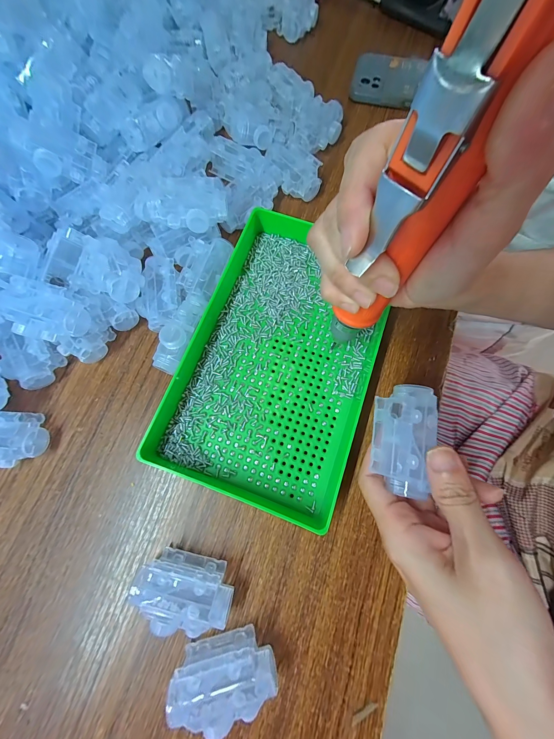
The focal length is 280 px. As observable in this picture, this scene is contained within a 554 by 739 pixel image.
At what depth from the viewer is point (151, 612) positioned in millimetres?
191

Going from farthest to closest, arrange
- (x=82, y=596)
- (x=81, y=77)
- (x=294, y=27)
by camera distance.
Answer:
(x=294, y=27) > (x=81, y=77) > (x=82, y=596)

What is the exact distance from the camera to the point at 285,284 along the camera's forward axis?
271mm

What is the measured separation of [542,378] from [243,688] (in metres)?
0.436

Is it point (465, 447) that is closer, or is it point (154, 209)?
point (154, 209)

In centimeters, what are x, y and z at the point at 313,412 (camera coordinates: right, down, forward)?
(3.1, 3.7, 24.2)

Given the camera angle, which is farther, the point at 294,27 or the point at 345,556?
the point at 294,27

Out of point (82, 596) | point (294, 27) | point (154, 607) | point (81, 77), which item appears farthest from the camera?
point (294, 27)

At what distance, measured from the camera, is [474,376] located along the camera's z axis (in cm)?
35.6

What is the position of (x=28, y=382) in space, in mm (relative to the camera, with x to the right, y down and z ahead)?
(-215, 11, 242)

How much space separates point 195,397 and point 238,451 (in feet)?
0.197

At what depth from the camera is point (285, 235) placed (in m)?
0.282

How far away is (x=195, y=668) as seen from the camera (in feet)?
0.599

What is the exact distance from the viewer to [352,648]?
20.5 centimetres

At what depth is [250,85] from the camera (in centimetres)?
33.0

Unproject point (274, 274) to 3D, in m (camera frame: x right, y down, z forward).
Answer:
(-0.002, -0.094, 0.275)

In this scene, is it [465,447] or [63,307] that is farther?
[465,447]

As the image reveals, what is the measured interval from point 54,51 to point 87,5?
0.081m

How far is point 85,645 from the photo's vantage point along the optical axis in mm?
205

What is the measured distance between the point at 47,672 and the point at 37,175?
40.0cm

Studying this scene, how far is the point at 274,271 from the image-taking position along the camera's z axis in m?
0.276

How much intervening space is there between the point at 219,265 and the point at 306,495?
237 millimetres

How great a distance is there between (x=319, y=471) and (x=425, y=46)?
1.914ft
